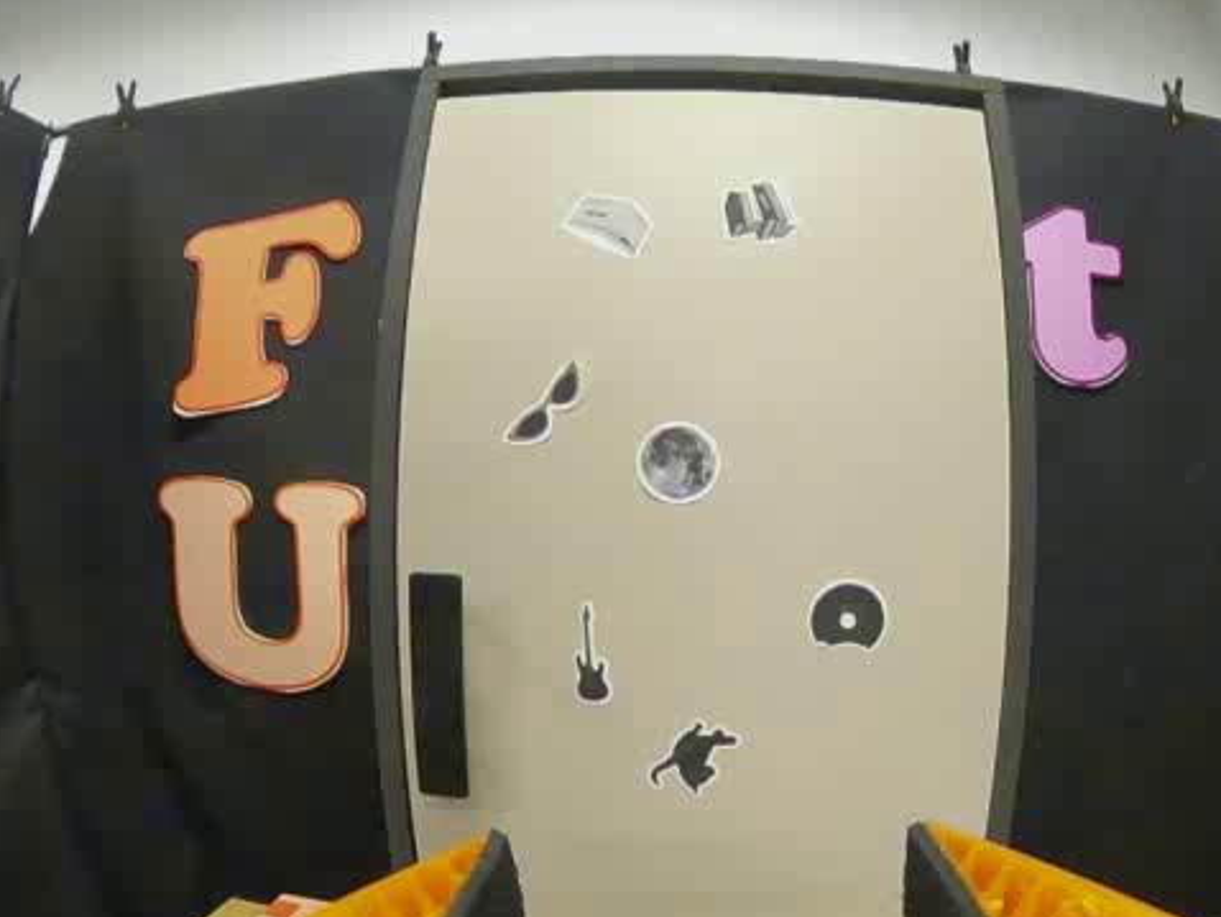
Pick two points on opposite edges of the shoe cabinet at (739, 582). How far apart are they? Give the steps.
True span: about 35.5 cm
Edges: (397, 582), (1017, 582)
Span in the image = 1017 - 397 = 620 px
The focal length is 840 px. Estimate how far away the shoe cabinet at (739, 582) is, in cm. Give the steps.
Distance = focal length * true span / span in the image = 840 * 35.5 / 620 = 48.1 cm
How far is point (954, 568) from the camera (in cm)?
46.5
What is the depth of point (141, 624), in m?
1.041
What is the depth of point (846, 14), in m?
1.375
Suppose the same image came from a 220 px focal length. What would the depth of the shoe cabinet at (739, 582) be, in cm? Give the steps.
Distance = focal length * true span / span in the image = 220 * 35.5 / 620 = 12.6 cm
